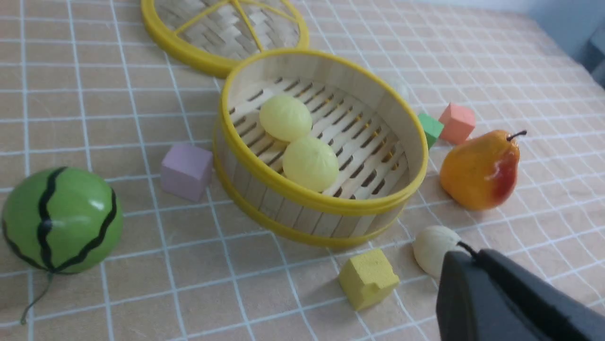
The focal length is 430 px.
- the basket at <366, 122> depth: 50.5 cm
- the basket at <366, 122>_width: 19.9 cm
